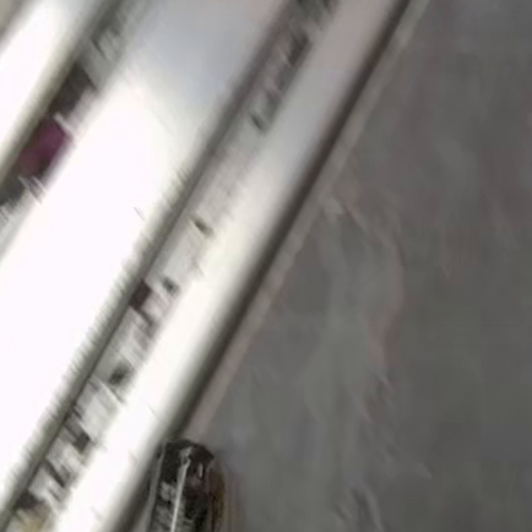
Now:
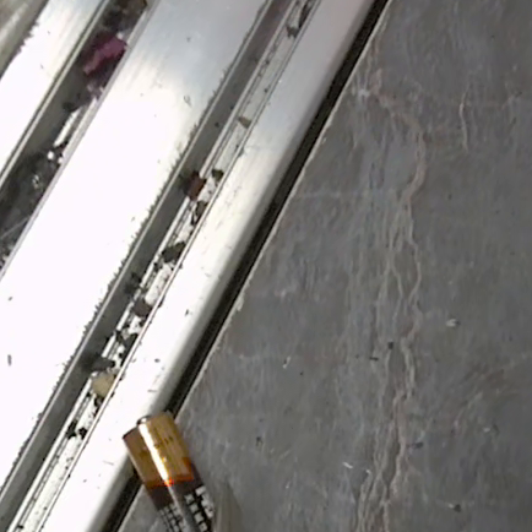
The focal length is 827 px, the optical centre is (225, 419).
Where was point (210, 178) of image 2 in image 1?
[161, 290]
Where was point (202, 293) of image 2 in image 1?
[148, 432]
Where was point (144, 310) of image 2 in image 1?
[81, 442]
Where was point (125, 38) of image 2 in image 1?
[67, 125]
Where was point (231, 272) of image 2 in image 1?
[181, 408]
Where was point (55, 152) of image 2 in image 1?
out of view
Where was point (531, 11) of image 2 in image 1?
[521, 116]
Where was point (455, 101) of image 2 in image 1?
[435, 217]
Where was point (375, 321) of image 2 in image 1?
[340, 468]
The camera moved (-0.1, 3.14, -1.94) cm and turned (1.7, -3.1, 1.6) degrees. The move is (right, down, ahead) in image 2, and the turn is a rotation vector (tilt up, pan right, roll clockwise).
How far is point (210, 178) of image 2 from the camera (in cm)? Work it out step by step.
Same point in image 1: (161, 290)
Lens distortion: small, but non-square pixels can throw off triangulation
Estimated depth ~ 17.3 cm
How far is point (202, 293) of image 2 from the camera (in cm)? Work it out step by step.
Same point in image 1: (148, 432)
Lens distortion: small, but non-square pixels can throw off triangulation
Estimated depth ~ 16.9 cm
